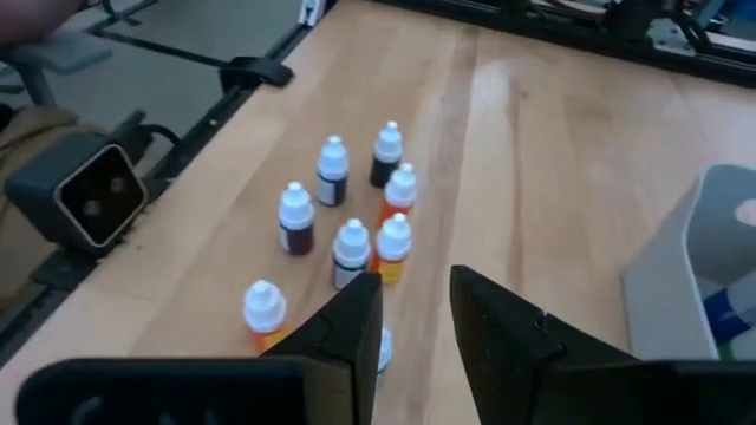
required lateral move for the small white-capped bottle near x=295, y=208 - Left.
the tiny white-capped bottle near x=395, y=234 offset left or right of the gripper - 3 millimetres left.
the small white-capped bottle near x=295, y=208 forward distance from tips along the gripper's pointing direction - 90 millimetres.
